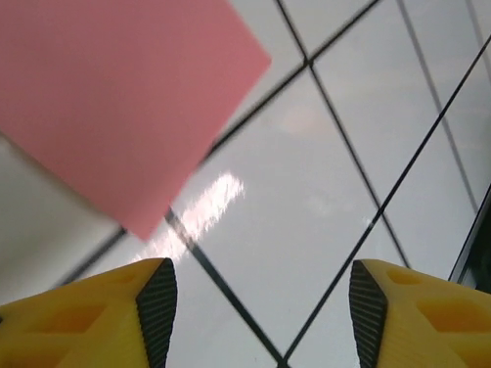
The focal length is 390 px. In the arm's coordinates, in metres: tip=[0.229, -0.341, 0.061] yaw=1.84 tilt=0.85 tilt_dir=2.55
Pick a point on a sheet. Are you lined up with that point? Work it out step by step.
Sheet: at (83, 45)
Spot straight below the gripper: (154, 237)
Gap right in the image ≈ -0.027 m
Gap up in the image ≈ 0.064 m
Image right, in the arm's axes = (cos(yaw), sin(yaw)) = (cos(1.84), sin(1.84)) = (-0.266, 0.964)
Image up, in the arm's axes = (-sin(yaw), cos(yaw)) = (-0.964, -0.266)
Move = gap right · image right + gap up · image up = -0.027 · (-0.266, 0.964) + 0.064 · (-0.964, -0.266) = (-0.055, -0.043) m
New position = tip + move = (0.229, -0.341) + (-0.055, -0.043) = (0.174, -0.384) m
Distance to move = √((-0.055)² + (-0.043)²) = 0.070 m
Lined up (within 0.02 m)? 0.070 ≥ 0.02, so no
